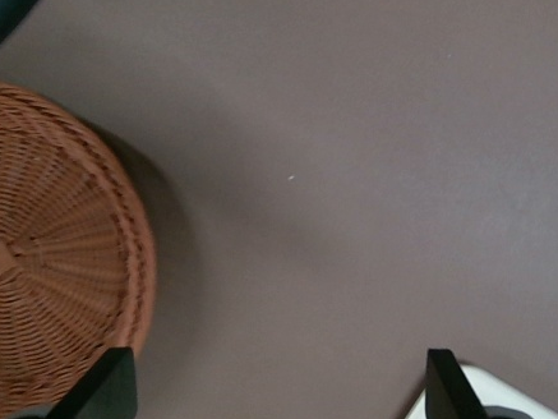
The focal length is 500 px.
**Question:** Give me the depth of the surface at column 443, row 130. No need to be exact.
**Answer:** about 40 centimeters

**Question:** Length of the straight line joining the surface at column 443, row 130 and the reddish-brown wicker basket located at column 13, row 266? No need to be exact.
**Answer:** about 38 centimeters

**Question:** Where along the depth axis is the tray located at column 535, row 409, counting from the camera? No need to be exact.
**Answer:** about 42 centimeters

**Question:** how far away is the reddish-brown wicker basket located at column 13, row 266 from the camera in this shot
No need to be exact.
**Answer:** about 44 centimeters

